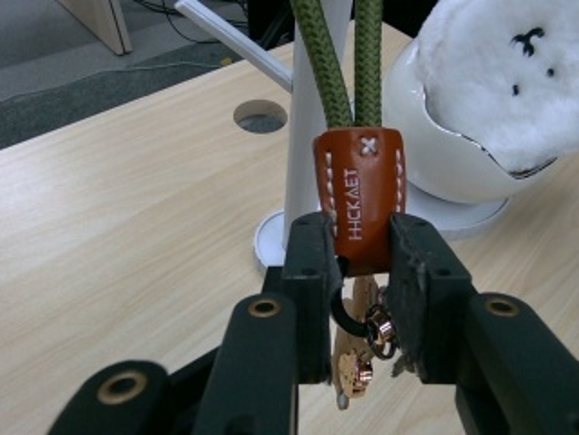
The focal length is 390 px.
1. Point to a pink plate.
I can't see the pink plate here.
